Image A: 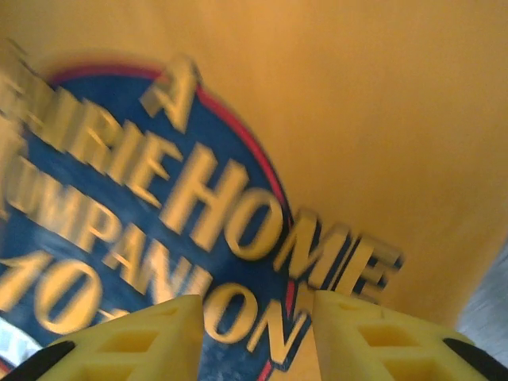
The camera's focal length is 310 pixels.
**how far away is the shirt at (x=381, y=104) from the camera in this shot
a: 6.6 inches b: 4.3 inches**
b

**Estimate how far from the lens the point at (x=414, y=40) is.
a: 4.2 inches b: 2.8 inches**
a

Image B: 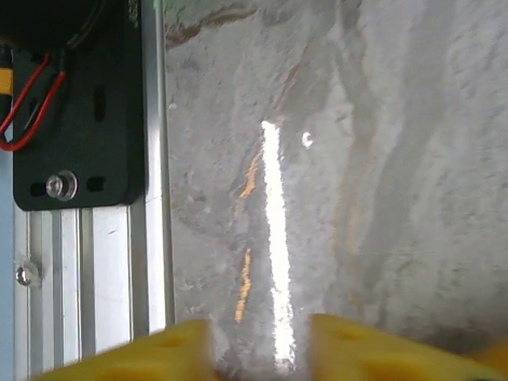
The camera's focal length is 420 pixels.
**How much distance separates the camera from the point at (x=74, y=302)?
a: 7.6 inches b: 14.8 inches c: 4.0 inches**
a

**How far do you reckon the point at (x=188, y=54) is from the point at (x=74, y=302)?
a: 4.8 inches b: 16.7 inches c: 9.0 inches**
a

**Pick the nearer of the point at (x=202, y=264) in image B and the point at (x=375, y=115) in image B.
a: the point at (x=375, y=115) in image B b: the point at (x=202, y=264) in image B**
a

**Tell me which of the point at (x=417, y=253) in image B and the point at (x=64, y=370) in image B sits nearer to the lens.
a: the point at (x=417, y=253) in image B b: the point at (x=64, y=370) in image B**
b

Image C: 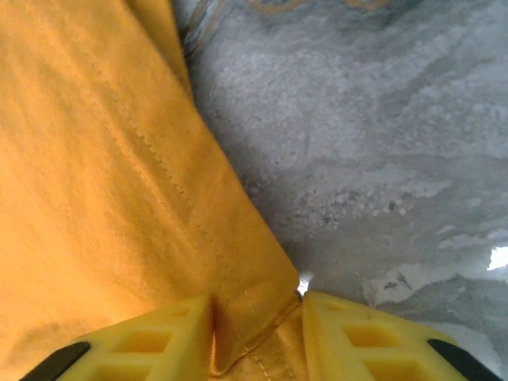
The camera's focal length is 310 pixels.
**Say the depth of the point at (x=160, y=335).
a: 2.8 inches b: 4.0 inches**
a

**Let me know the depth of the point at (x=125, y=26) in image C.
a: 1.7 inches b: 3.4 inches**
b

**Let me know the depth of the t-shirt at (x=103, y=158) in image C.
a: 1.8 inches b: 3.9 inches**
b

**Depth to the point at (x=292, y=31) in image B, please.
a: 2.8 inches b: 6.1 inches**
b

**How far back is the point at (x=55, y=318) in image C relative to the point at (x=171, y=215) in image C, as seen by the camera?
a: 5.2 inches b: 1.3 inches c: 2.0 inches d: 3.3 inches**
c

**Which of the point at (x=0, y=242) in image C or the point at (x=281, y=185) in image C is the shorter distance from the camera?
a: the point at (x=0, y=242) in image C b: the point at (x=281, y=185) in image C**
b

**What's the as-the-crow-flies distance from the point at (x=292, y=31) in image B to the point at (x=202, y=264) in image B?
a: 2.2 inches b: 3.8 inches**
b

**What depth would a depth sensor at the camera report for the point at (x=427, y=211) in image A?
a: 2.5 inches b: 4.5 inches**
b

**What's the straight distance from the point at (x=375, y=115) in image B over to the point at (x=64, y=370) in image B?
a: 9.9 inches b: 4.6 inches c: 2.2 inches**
b

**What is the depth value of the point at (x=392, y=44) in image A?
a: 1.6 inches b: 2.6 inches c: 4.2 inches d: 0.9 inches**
c

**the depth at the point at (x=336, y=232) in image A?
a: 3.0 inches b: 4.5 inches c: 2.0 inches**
b

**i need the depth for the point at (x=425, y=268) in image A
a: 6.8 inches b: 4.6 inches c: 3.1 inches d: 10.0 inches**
b

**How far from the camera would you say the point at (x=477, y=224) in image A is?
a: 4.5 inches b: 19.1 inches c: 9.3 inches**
a

